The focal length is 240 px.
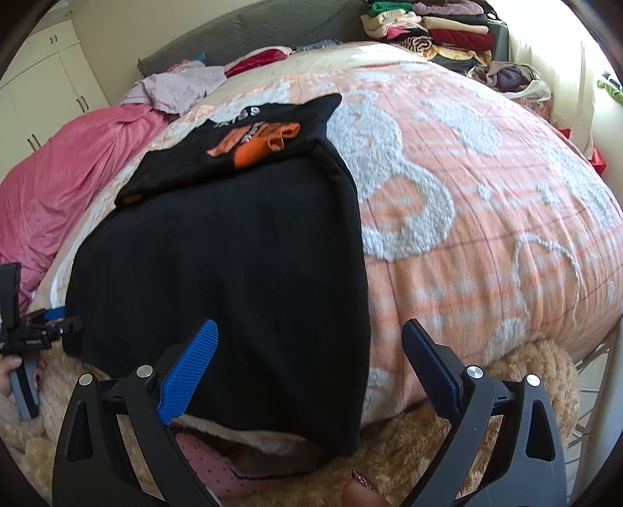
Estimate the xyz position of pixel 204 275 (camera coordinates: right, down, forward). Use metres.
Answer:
(-0.082, 0.016, 0.173)

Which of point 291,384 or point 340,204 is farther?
point 340,204

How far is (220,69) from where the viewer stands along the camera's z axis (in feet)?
3.990

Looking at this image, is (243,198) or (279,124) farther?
(279,124)

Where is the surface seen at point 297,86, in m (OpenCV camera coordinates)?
(-0.032, -0.427, 0.494)

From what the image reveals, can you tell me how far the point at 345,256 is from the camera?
15.7 centimetres

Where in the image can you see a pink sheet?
(70, 183)

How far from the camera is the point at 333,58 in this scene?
76.9 cm

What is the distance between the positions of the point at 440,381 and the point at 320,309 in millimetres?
90

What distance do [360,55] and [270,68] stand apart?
0.482 meters

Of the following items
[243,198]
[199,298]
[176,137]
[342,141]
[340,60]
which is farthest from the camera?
[340,60]

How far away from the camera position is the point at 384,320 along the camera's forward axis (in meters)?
0.140

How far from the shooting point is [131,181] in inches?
12.58

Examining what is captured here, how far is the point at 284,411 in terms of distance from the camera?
134 millimetres

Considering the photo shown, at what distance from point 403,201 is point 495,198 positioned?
8.5 centimetres

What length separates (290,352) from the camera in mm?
141

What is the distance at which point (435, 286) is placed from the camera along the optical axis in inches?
5.45

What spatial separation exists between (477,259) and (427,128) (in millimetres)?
175
